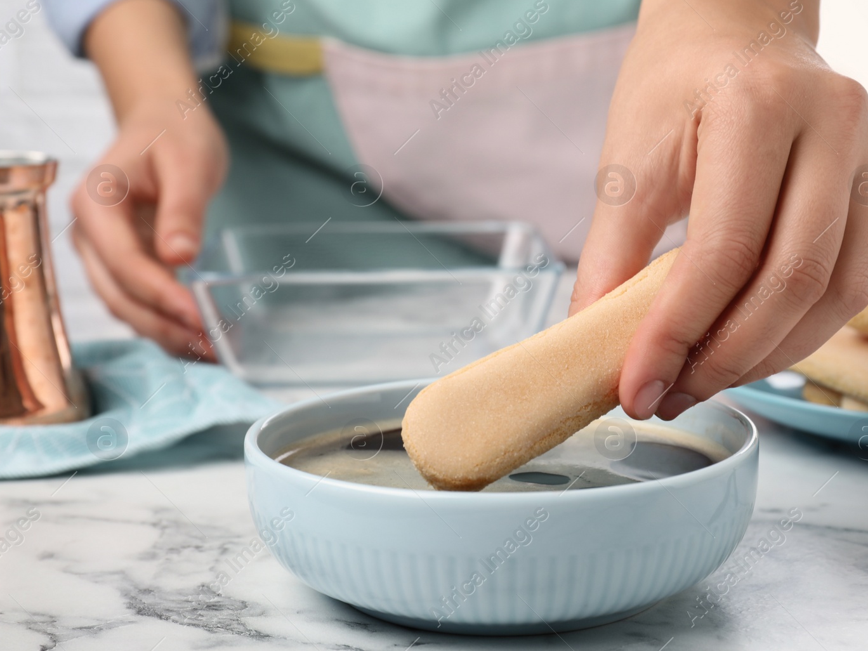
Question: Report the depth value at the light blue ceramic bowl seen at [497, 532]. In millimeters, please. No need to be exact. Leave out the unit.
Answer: 353

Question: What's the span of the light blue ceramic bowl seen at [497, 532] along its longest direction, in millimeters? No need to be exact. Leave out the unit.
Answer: 130

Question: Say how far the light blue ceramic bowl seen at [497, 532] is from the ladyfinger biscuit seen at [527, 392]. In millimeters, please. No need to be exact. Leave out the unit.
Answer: 54

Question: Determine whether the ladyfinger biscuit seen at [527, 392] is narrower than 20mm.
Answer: No

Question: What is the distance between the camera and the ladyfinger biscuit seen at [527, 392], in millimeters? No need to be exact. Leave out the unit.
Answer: 394

